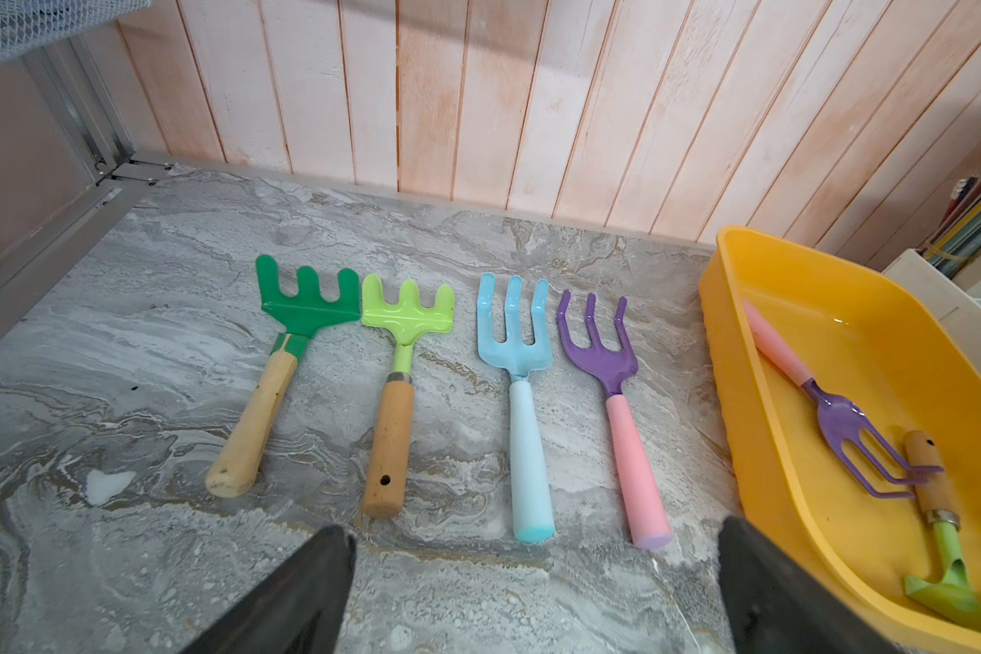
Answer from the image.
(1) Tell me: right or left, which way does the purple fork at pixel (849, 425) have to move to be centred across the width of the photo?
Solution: Left.
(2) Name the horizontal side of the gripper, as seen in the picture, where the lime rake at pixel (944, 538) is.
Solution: Right.
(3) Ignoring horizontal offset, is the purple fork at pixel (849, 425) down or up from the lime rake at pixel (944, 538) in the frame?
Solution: Up.
